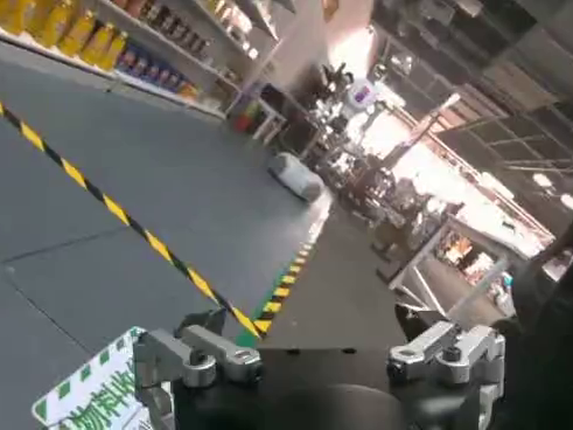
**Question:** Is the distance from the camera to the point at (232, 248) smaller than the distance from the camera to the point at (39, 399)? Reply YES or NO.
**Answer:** NO

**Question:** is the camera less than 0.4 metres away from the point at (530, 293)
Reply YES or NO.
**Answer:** NO

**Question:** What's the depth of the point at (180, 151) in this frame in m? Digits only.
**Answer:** 2.52

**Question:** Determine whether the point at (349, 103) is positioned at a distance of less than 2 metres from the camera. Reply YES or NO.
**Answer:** NO

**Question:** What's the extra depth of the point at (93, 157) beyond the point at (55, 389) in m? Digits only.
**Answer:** 0.89

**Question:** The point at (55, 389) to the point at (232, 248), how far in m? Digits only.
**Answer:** 1.12

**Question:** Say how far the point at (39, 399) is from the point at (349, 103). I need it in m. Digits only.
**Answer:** 4.05

